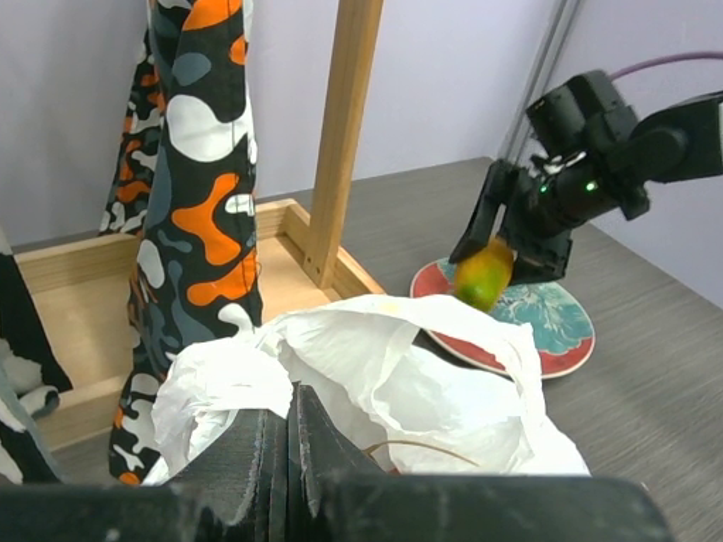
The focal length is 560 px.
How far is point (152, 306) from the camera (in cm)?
34.7
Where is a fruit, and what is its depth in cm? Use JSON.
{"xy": [483, 276], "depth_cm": 60.0}
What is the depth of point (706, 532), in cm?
49.0
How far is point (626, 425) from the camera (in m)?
0.575
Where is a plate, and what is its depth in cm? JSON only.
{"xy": [545, 304], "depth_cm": 68.7}
